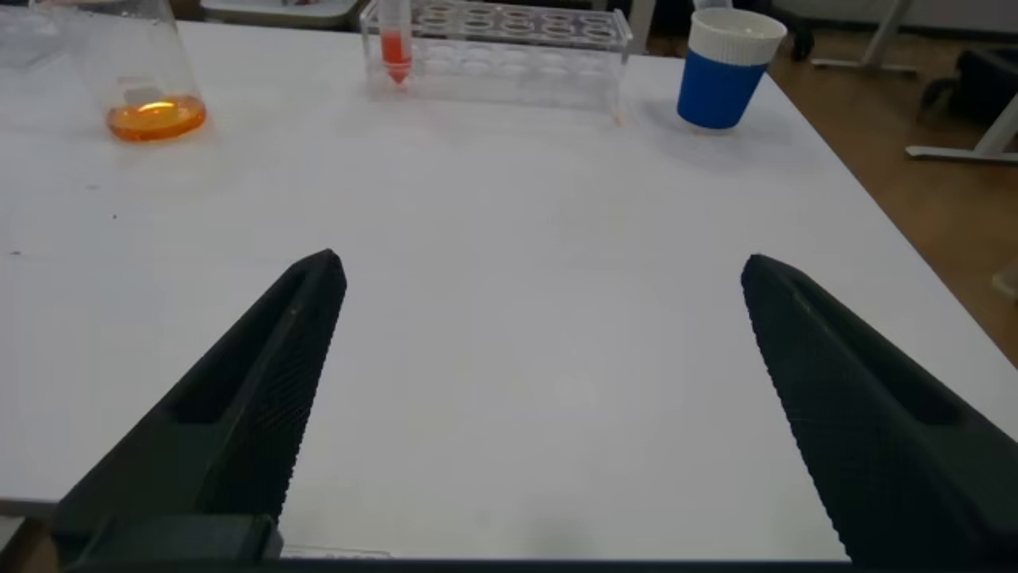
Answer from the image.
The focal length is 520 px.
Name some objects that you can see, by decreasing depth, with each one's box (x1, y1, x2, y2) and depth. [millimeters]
clear test tube rack: [359, 0, 633, 116]; 546 mm
plastic centrifuge tube: [379, 0, 412, 84]; 466 mm
blue paper cup: [678, 8, 787, 129]; 425 mm

